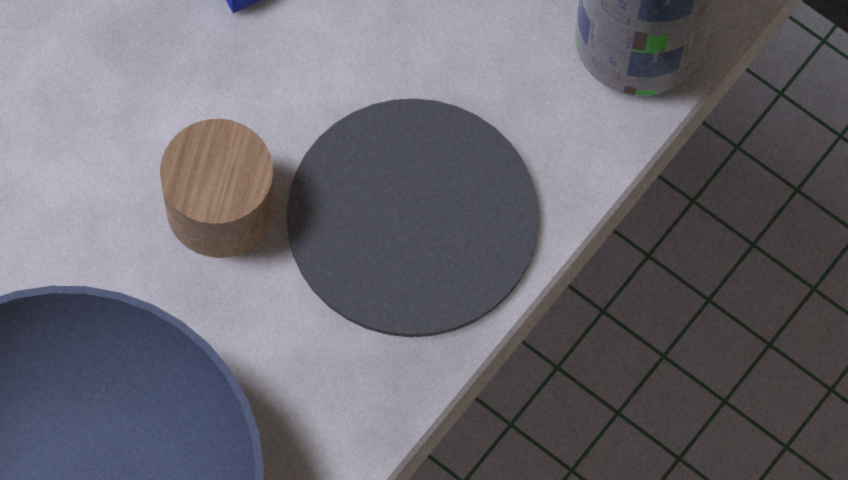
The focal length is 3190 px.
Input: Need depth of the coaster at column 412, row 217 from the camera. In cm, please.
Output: ~126 centimetres
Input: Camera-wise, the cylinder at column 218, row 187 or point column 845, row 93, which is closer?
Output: The cylinder at column 218, row 187
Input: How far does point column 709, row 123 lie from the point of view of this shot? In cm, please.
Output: ~221 centimetres
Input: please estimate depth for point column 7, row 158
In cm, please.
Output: ~127 centimetres
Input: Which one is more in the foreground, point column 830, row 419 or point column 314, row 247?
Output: Point column 314, row 247
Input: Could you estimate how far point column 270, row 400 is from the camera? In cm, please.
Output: ~124 centimetres
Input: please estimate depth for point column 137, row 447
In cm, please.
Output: ~123 centimetres
